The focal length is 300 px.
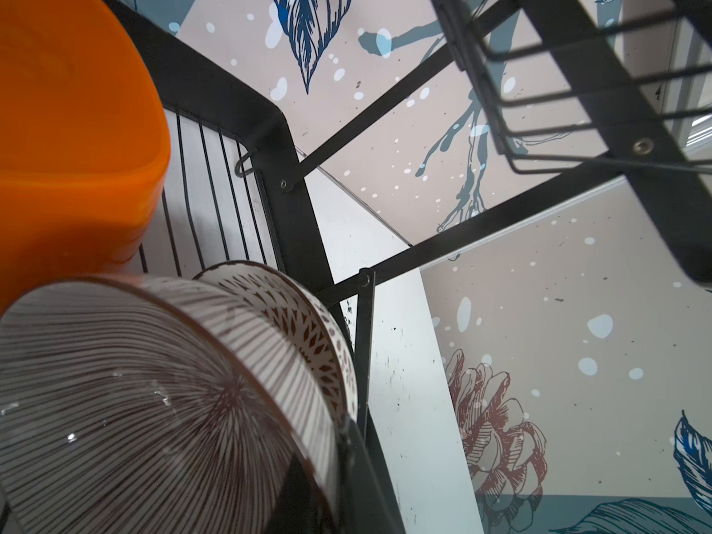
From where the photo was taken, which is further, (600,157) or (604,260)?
(604,260)

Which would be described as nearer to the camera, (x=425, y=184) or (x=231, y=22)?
(x=231, y=22)

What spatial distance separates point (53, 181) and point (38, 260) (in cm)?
2.9

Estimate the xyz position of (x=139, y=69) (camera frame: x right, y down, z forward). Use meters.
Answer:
(-0.080, -0.068, 0.103)

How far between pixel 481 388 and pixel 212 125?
570 millimetres

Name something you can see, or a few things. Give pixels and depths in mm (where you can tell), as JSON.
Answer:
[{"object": "lattice bowl", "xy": [305, 333]}, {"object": "striped bowl", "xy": [135, 406], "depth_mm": 113}]

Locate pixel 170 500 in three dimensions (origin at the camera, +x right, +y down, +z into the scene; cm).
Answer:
(-7.3, 8.6, 11.3)

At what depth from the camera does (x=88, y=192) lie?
0.260 feet

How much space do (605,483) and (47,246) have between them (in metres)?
0.63

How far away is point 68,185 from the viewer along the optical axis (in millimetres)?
75

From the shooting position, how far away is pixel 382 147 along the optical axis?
0.47 m

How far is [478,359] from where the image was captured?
0.58 meters

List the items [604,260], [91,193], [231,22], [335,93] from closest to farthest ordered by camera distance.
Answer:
[91,193] < [231,22] < [335,93] < [604,260]

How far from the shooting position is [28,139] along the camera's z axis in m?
0.07

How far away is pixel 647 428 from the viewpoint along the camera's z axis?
0.44m

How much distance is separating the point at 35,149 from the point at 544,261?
0.65 meters

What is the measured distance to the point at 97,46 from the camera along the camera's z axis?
0.302 ft

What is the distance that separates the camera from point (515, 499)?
19.47 inches
